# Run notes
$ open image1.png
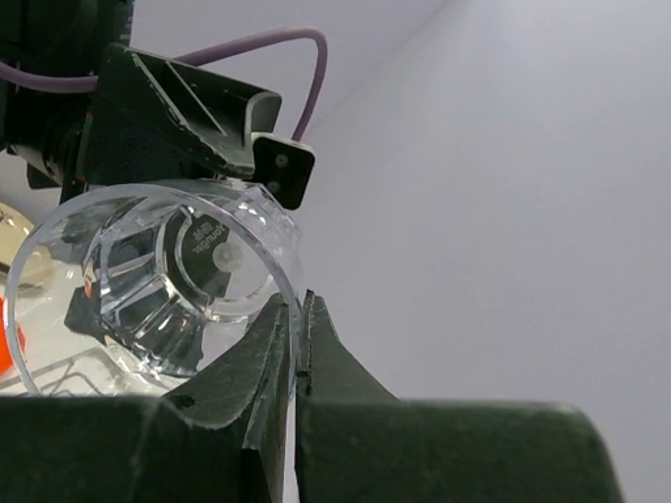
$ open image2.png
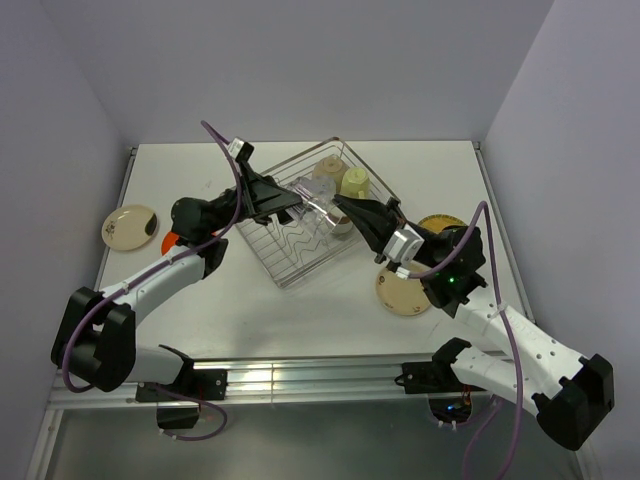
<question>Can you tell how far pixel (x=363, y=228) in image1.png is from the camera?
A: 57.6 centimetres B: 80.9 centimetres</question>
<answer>B: 80.9 centimetres</answer>
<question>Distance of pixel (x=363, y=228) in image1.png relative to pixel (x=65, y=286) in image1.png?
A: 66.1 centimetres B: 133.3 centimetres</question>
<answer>A: 66.1 centimetres</answer>
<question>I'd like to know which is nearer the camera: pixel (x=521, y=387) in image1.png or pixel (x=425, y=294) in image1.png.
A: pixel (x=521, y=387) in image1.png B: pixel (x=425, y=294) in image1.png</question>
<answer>A: pixel (x=521, y=387) in image1.png</answer>
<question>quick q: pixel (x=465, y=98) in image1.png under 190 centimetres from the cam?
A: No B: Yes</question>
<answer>B: Yes</answer>
